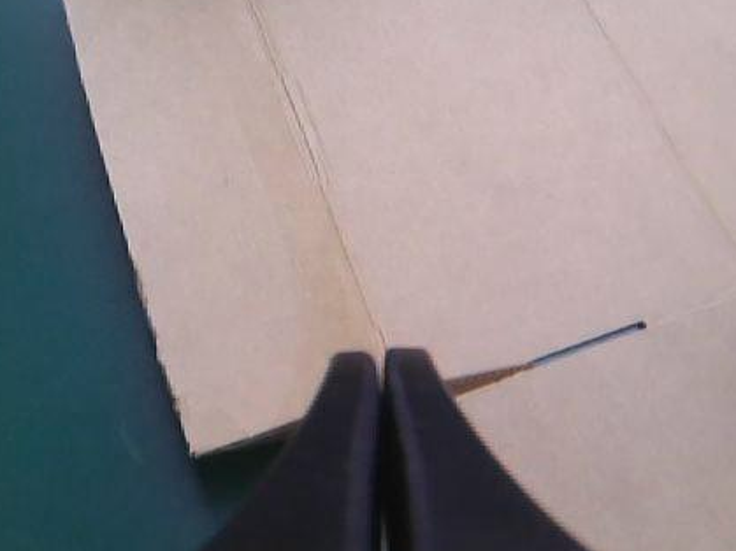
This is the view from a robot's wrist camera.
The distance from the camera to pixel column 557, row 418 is 36.3cm.
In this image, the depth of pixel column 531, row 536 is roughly 7.6cm.
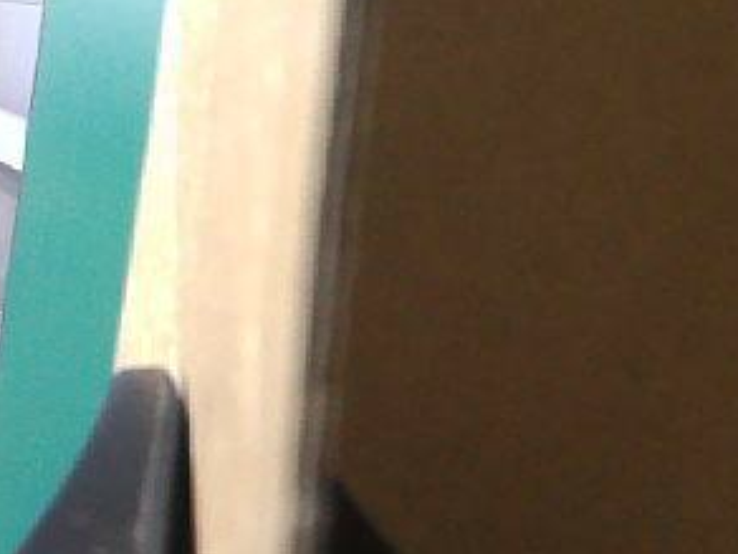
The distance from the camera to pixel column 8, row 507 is 51.6cm.
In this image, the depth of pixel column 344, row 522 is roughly 9.1cm.
